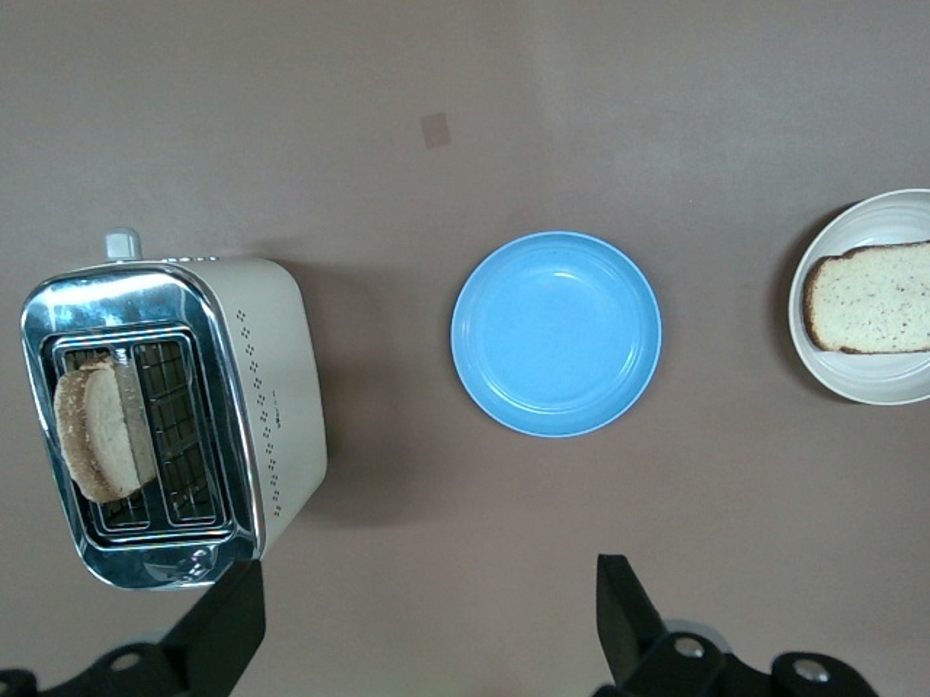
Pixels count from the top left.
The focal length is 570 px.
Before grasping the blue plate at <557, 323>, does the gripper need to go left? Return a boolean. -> False
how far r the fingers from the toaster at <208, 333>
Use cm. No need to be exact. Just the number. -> 30
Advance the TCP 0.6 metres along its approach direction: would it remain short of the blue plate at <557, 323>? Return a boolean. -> False
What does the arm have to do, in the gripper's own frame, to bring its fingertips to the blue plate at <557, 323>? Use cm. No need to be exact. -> right: 9 / up: 6 / forward: 39
